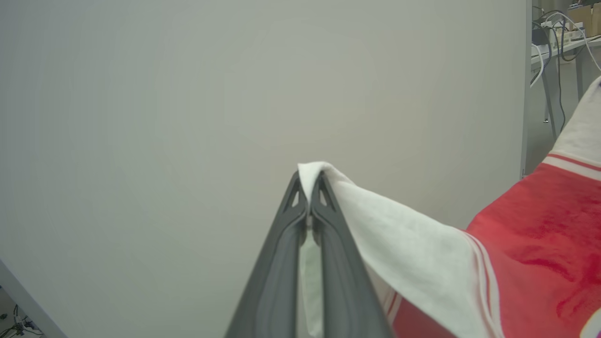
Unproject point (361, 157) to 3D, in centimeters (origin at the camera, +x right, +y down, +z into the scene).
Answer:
(12.6, -0.9, 47.0)

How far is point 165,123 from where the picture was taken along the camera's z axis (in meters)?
0.370

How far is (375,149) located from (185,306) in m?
0.507

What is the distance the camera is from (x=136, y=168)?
1.230ft

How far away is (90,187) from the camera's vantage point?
14.32 inches

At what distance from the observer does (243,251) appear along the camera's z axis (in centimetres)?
46.0

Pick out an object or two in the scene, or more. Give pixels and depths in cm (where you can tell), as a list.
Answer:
- garment (412, 253)
- plain pale wall (188, 117): 37.6 cm

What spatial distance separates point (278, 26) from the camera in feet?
1.233

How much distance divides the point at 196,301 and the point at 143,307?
0.325ft

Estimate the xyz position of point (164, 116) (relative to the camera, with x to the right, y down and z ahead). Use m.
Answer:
(-0.219, -0.073, 0.368)

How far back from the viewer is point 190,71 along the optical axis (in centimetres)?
36.2

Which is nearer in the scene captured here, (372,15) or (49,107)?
(49,107)

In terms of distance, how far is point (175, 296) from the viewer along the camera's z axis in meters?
0.447

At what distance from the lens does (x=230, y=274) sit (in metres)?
0.465

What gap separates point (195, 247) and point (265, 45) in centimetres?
38.8

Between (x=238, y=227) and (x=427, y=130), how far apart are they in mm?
450
